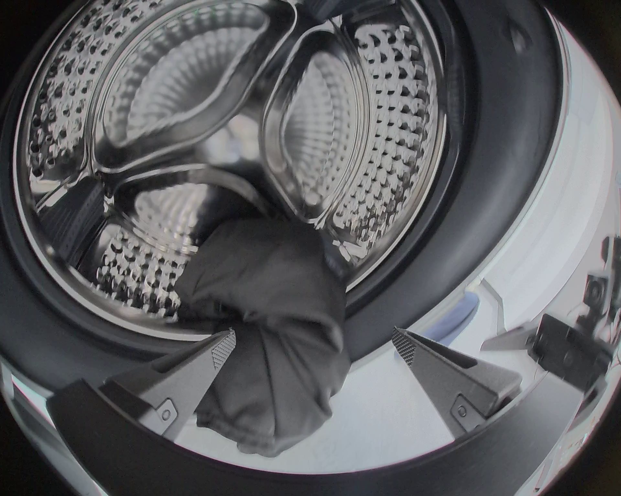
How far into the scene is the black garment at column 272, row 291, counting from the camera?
~15.0 cm
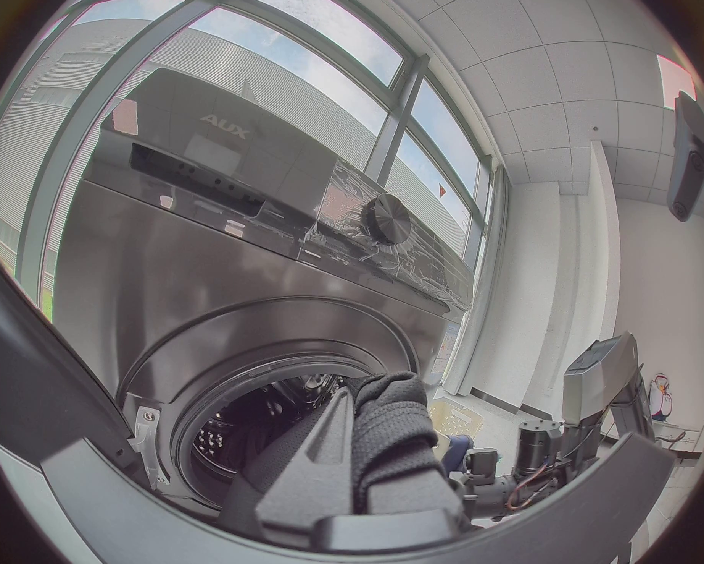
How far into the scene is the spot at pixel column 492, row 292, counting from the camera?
~188.4 cm
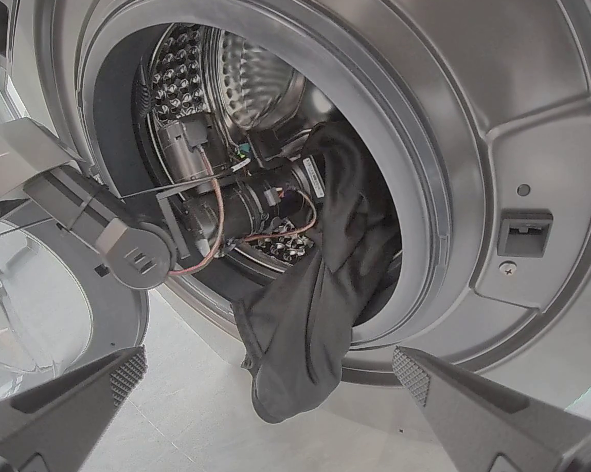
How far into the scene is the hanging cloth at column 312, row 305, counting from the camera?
~25.0 cm
